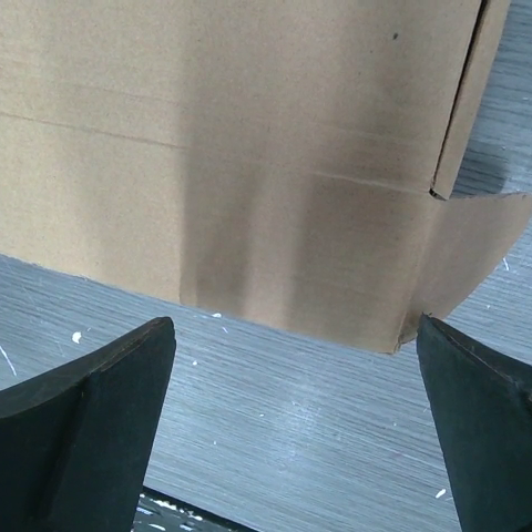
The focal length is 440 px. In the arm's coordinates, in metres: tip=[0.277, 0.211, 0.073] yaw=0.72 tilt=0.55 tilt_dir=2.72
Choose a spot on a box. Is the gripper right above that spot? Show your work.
Box: at (248, 160)
Going straight down, the gripper lands at: (291, 323)
Error right in the picture ~ -0.009 m
Error up in the picture ~ 0.056 m
Picture right, in the arm's axes = (cos(yaw), sin(yaw)) = (cos(0.72), sin(0.72)) = (0.752, 0.659)
Picture up, in the arm's axes = (-sin(yaw), cos(yaw)) = (-0.659, 0.752)
Move = error right * picture right + error up * picture up = -0.009 * (0.752, 0.659) + 0.056 * (-0.659, 0.752) = (-0.044, 0.036) m
Target = tip + move = (0.277, 0.211) + (-0.044, 0.036) = (0.233, 0.247) m
Length of the move = sqrt((-0.044)**2 + 0.036**2) = 0.057 m
Lined up (within 0.02 m)? 0.057 >= 0.02, so no
